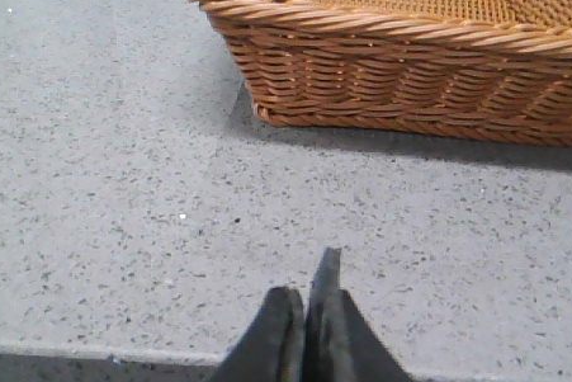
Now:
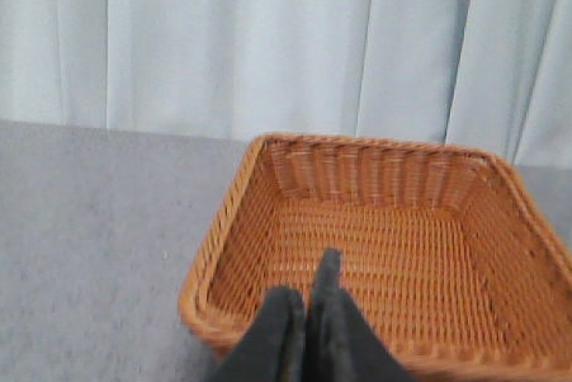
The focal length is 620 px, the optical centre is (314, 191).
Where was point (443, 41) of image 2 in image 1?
out of view
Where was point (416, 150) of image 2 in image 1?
out of view
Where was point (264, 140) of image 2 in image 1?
out of view
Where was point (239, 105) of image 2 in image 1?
out of view
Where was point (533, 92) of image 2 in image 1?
out of view
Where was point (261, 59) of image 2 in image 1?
out of view
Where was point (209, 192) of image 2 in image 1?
out of view
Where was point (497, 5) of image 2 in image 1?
out of view
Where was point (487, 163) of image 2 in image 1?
out of view
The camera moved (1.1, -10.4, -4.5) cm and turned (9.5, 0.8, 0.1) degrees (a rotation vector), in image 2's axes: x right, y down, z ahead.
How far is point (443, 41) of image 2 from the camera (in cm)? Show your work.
Same point in image 1: out of view, so can't triangulate
Estimated depth ~ 74.3 cm
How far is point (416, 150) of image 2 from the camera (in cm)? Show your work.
Same point in image 1: out of view, so can't triangulate
Estimated depth ~ 60.4 cm
